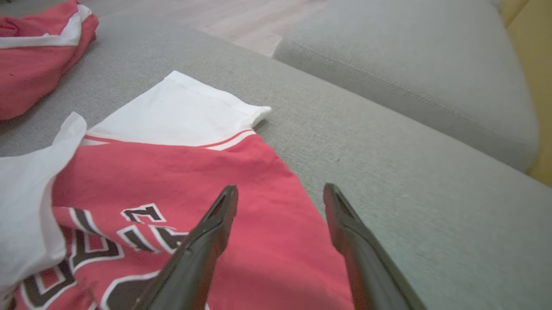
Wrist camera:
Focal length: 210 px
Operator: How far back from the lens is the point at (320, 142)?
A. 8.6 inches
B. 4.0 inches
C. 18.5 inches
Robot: A. 8.6 inches
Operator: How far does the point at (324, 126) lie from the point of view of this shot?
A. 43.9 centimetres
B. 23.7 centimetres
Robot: B. 23.7 centimetres
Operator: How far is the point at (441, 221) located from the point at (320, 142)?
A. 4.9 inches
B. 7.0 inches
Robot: A. 4.9 inches
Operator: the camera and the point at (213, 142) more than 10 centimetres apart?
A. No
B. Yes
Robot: B. Yes
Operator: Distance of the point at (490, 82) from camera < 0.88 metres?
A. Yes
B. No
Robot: A. Yes
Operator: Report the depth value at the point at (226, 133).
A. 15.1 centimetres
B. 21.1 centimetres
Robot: B. 21.1 centimetres
